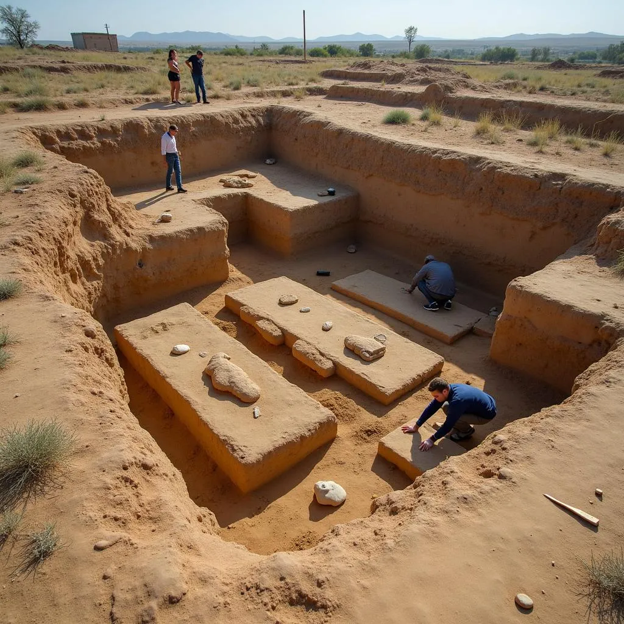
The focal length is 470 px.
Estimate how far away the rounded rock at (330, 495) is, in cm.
438.7
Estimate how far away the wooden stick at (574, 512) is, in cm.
291.4
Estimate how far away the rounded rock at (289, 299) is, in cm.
712.5
